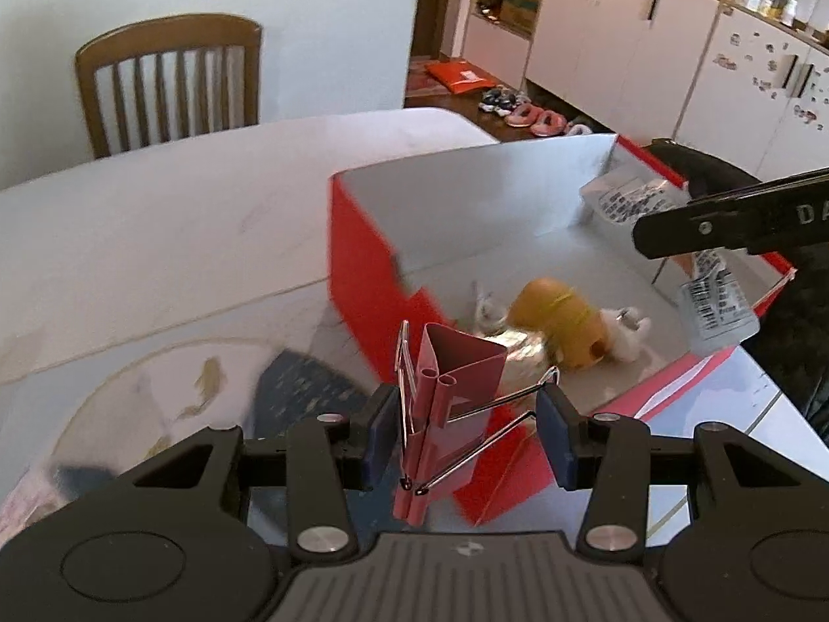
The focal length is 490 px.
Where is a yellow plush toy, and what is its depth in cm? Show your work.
Location: (547, 305)
Edge pixels: (522, 290), (602, 357)
Size in pixels = sqrt((602 - 522)^2 + (357 - 290)^2) = 104 px
Physical size: about 7.6 cm
Depth = focal length * physical size / size in pixels = 490 * 7.6 / 104 = 35.8 cm
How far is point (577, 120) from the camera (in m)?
2.454
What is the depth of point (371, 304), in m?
0.300
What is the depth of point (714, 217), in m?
0.151
